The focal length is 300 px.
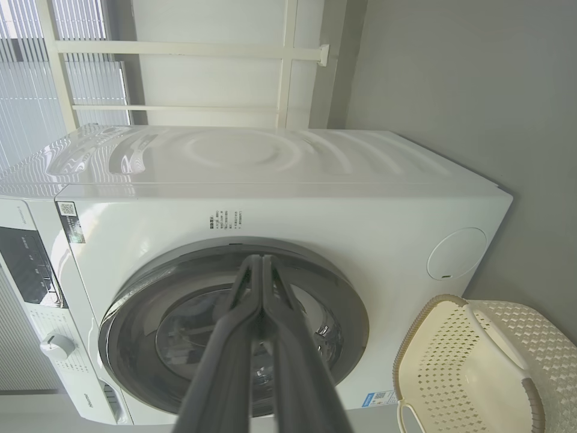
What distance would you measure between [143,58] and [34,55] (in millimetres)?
407

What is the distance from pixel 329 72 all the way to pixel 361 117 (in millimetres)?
242

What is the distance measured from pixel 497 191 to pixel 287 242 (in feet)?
1.147

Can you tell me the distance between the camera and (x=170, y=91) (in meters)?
1.180

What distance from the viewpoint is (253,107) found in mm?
1272

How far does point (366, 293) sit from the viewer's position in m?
0.528

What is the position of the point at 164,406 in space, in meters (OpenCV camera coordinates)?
(-0.252, 0.389, 0.544)

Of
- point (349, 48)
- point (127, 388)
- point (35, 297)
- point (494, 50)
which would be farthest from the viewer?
point (349, 48)

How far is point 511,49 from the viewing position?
20.89 inches

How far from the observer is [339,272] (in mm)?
462

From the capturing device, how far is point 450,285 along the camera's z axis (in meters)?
0.560

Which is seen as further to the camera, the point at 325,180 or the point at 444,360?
the point at 444,360

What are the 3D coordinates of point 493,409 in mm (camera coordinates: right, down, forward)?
(370, 350, 537)

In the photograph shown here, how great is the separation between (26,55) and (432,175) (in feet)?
4.684

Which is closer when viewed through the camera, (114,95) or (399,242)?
(399,242)

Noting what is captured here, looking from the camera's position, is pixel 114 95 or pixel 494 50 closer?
pixel 494 50

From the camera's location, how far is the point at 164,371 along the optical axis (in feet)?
1.736

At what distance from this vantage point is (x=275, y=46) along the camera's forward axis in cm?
115.9

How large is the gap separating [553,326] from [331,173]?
39.3 cm

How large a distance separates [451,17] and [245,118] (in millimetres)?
813

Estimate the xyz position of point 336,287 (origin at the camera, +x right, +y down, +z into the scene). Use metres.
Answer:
(0.070, 0.107, 0.450)

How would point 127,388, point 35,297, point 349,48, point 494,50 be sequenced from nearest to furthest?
point 35,297
point 127,388
point 494,50
point 349,48

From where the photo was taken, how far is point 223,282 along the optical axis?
0.427 m
